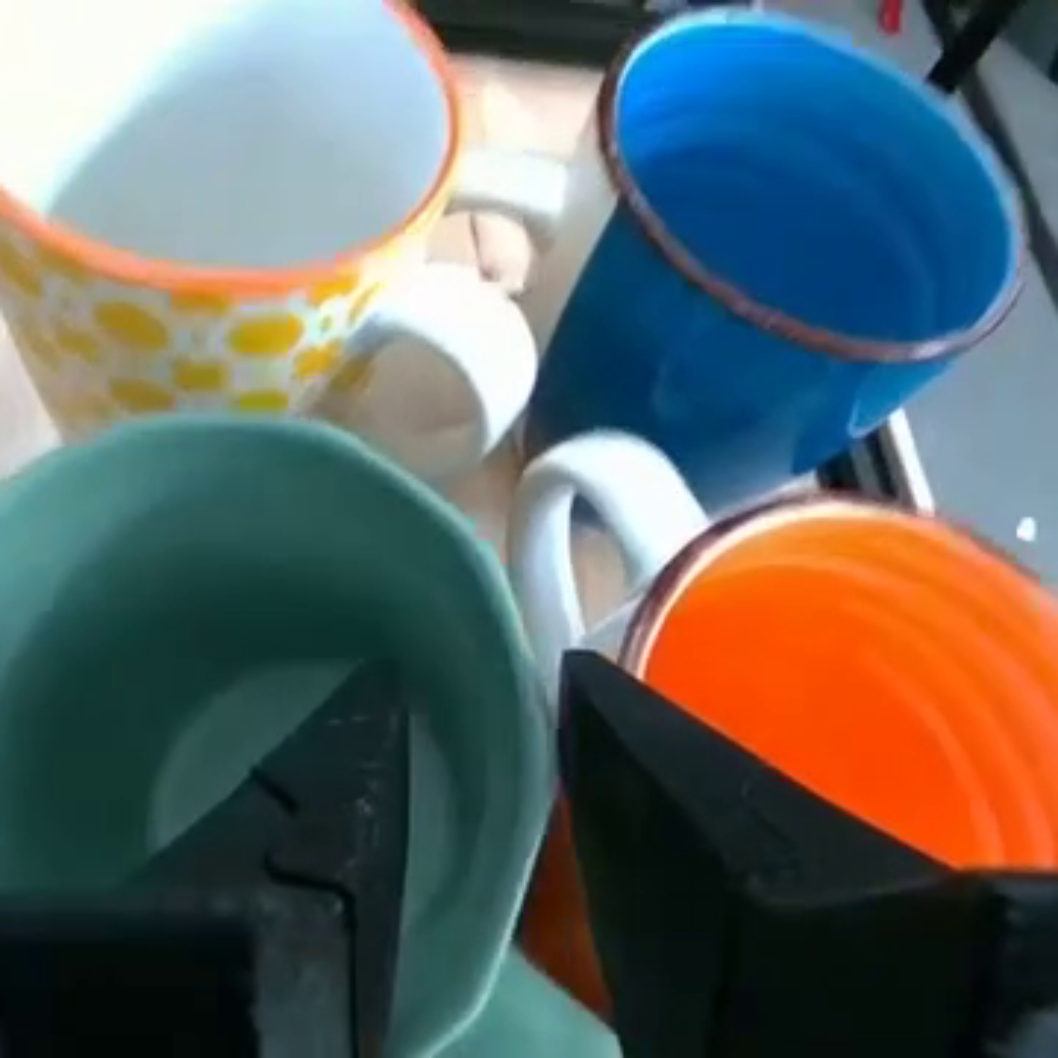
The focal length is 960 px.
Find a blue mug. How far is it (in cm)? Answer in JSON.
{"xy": [809, 218], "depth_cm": 22.0}
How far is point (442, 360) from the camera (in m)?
0.16
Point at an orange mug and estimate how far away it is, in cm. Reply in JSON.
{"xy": [886, 706], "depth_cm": 16.6}
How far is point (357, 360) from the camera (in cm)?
16.9
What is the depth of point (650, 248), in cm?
16.5
